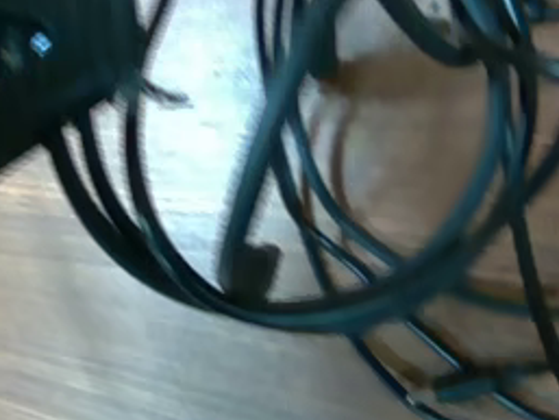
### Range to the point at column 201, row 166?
about 26.2 cm

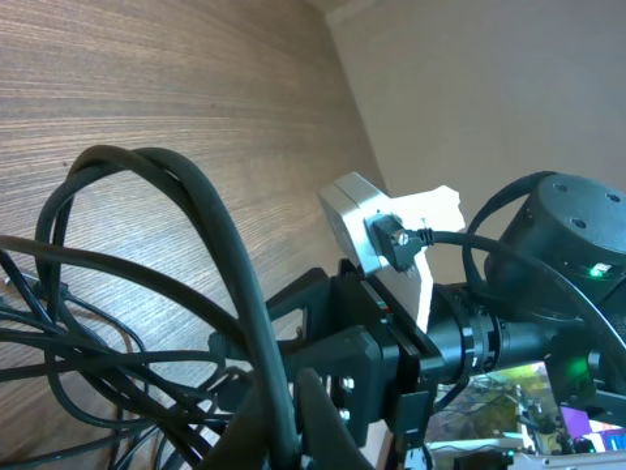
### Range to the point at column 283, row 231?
about 50.1 cm

